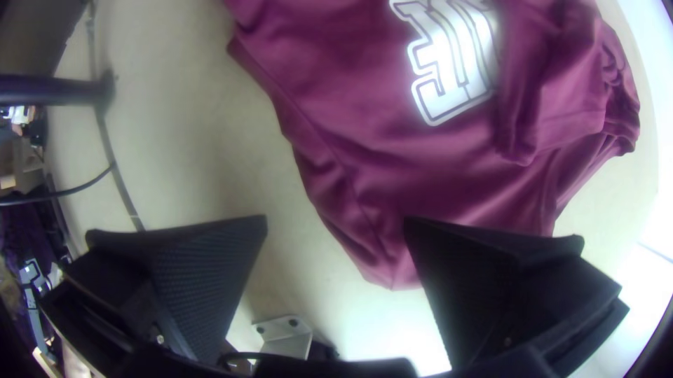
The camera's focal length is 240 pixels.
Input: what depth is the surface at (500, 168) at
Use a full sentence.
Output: The distance from the camera to the surface at (500, 168) is 0.143 meters.
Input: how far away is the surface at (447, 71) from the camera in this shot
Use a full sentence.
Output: Seen from the camera, the surface at (447, 71) lies at a depth of 0.137 meters.
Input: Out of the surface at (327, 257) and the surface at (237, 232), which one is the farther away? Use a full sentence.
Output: When the surface at (327, 257) and the surface at (237, 232) are compared by camera distance, the farther is the surface at (327, 257).
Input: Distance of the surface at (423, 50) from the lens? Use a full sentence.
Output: The camera's distance to the surface at (423, 50) comes out to 0.127 meters.
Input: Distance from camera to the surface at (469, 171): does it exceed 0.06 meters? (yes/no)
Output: Yes
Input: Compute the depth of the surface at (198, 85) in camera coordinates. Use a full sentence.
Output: The range from the camera to the surface at (198, 85) is 0.159 meters.
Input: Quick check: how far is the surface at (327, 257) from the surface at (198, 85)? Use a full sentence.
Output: The direct distance between the surface at (327, 257) and the surface at (198, 85) works out to 0.164 meters.
